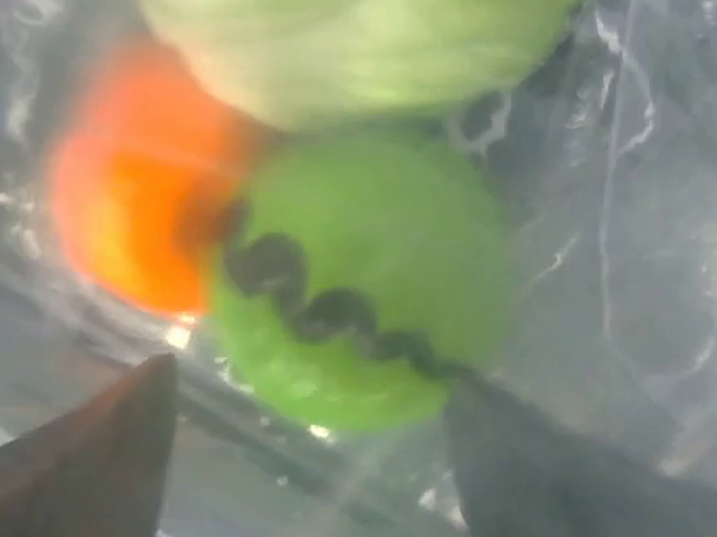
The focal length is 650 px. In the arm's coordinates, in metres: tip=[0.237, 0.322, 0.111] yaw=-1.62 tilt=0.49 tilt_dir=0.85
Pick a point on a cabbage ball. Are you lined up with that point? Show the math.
Cabbage ball: pixel (315, 5)
Spot straight below the gripper: (305, 376)
Gap right in the picture ≈ -0.001 m
Gap up in the picture ≈ 0.078 m
Picture right, in the arm's axes = (cos(yaw), sin(yaw)) = (cos(-1.62), sin(-1.62)) = (-0.049, -0.999)
Picture up, in the arm's axes = (-sin(yaw), cos(yaw)) = (0.999, -0.049)
Move = gap right * picture right + gap up * picture up = -0.001 * (-0.049, -0.999) + 0.078 * (0.999, -0.049) = (0.078, -0.003) m
Target = tip + move = (0.237, 0.322) + (0.078, -0.003) = (0.315, 0.319) m
Length of the move = sqrt(0.078^2 + (-0.003)^2) = 0.078 m
Lined up (within 0.02 m)? 0.078 >= 0.02, so no
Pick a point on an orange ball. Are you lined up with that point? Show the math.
Orange ball: pixel (150, 162)
Spot straight below the gripper: (305, 376)
Gap right in the picture ≈ -0.056 m
Gap up in the picture ≈ 0.034 m
Picture right, in the arm's axes = (cos(yaw), sin(yaw)) = (cos(-1.62), sin(-1.62)) = (-0.049, -0.999)
Picture up, in the arm's axes = (-sin(yaw), cos(yaw)) = (0.999, -0.049)
Move = gap right * picture right + gap up * picture up = -0.056 * (-0.049, -0.999) + 0.034 * (0.999, -0.049) = (0.037, 0.054) m
Target = tip + move = (0.237, 0.322) + (0.037, 0.054) = (0.274, 0.376) m
Length of the move = sqrt(0.037^2 + 0.054^2) = 0.065 m
Lined up (within 0.02 m)? 0.065 >= 0.02, so no
